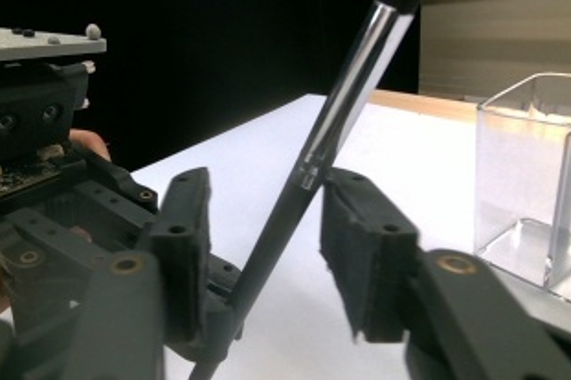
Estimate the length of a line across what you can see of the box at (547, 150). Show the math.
Physical size ≈ 11.8 cm
Edge pixels: (547, 74), (547, 290)
Size in the image = 290 - 74 = 216 px
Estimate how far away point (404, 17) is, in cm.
6.9
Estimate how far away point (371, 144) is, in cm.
41.1
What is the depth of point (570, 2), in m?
1.115
